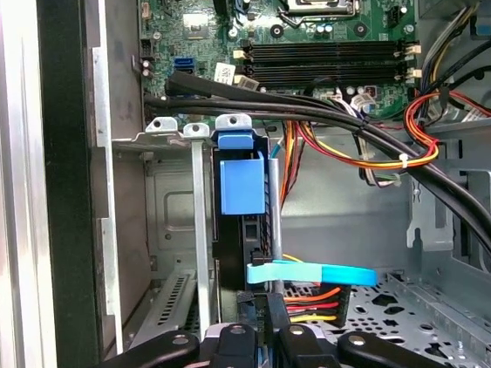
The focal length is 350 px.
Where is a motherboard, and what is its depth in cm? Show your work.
Position in the image: (276, 24)
Opposite edges: (140, 37), (414, 37)
Size in pixels = 414 - 140 = 274 px
Real size ~ 24.6 cm
Depth = focal length * real size / size in pixels = 350 * 24.6 / 274 = 31.4 cm
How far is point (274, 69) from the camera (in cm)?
29.8
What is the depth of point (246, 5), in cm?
30.0
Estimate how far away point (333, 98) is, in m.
0.287
